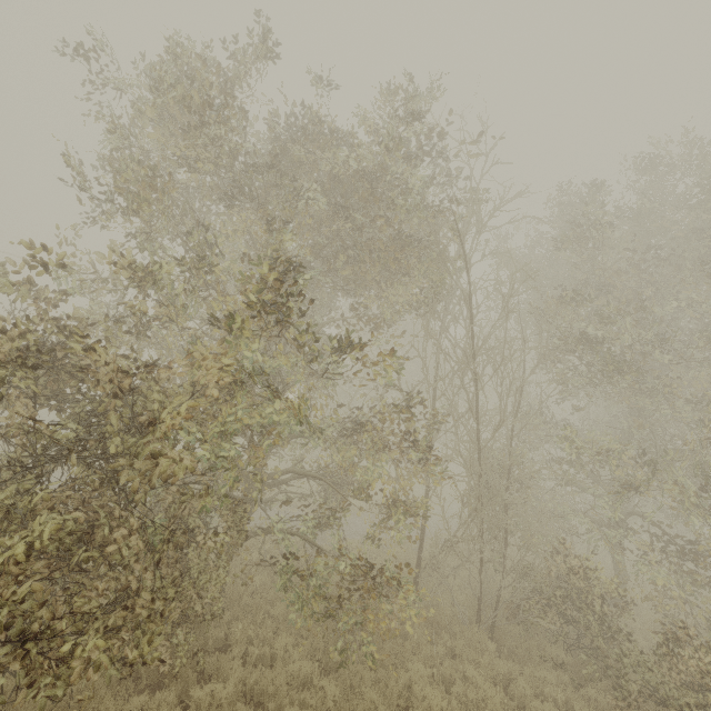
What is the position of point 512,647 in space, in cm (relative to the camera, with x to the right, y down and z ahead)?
(395, 732, 892)

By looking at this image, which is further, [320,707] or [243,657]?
[243,657]

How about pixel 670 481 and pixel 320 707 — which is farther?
pixel 670 481

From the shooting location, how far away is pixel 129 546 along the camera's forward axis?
14.5 ft

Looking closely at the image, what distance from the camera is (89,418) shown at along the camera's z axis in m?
4.89

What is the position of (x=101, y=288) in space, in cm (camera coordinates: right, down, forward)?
(-477, -126, 668)

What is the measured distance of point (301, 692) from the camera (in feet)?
20.7

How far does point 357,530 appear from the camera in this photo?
15516 mm

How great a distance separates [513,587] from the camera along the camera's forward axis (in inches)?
379

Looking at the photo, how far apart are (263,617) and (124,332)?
7.27 meters

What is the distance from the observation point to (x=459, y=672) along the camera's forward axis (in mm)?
7387

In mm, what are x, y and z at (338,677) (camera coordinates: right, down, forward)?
(-333, 6227, 6883)

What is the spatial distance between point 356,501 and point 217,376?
1593 cm

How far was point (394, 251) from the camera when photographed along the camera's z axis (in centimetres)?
749

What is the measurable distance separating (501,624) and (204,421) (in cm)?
909

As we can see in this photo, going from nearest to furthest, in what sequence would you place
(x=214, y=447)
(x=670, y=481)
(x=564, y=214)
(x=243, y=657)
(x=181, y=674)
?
(x=214, y=447) → (x=181, y=674) → (x=243, y=657) → (x=670, y=481) → (x=564, y=214)

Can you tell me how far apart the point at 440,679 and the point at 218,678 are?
4.38m

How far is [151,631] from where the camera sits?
4508mm

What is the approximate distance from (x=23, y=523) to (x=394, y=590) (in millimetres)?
6336

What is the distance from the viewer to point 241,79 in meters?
7.11

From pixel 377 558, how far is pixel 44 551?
36.7 ft

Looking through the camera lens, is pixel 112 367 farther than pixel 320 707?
No

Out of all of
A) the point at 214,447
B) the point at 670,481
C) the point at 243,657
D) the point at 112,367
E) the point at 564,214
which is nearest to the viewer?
the point at 112,367
